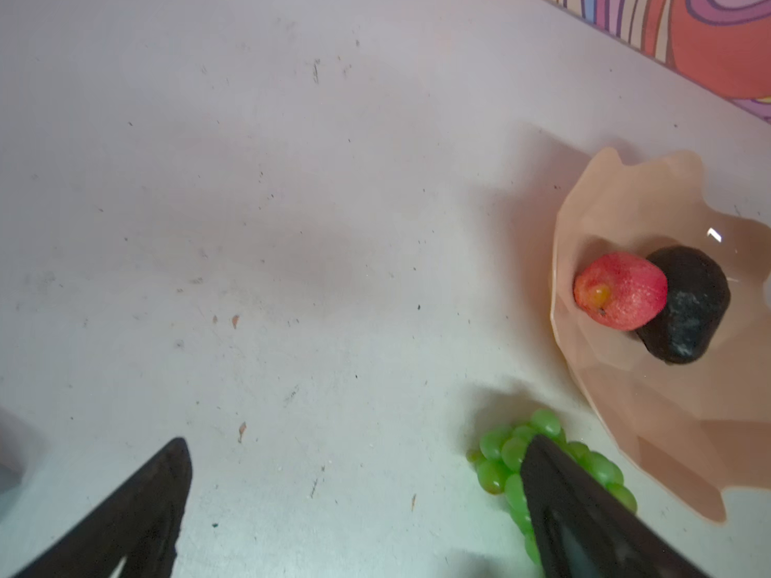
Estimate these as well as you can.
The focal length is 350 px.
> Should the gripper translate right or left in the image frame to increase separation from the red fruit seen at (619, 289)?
left
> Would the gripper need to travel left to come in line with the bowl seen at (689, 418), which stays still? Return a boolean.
false
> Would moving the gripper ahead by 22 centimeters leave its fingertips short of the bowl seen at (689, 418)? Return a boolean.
false
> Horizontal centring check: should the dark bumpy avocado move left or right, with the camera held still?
left
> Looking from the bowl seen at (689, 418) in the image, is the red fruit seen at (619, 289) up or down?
up
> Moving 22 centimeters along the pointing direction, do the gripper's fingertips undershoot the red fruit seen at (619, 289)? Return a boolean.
false
